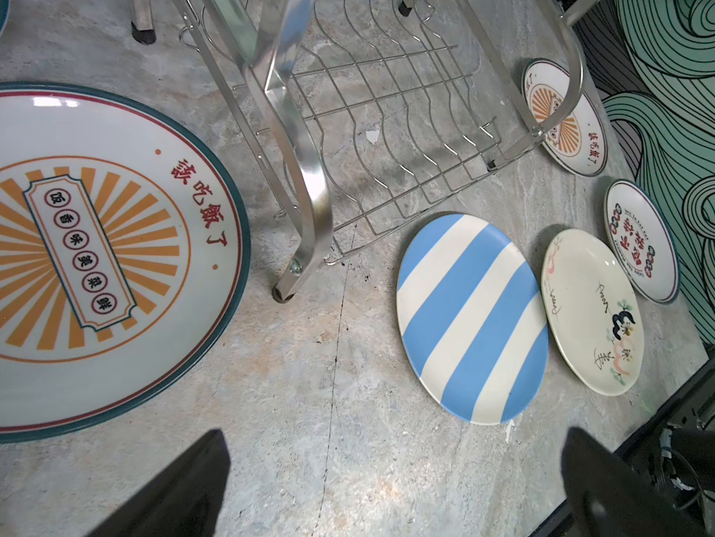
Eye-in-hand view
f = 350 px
(1) distance left right from fingers to the teal-rimmed plate at pixel 81,240 (cm)? Answer in a sentence.
Solution: Centering the tool tip on the teal-rimmed plate at pixel 81,240 calls for a sideways translation of 20.0 centimetres to the left.
(2) How far off are the gripper fingertips from the blue-and-white striped plate at pixel 472,316 (cm)? Reply in plain English.
Solution: Straight-line range from the fingertips to the blue-and-white striped plate at pixel 472,316: 28.7 centimetres.
(3) would 20 centimetres of forward travel leave the gripper short of the teal-rimmed plate at pixel 81,240
Return a boolean.
Solution: False
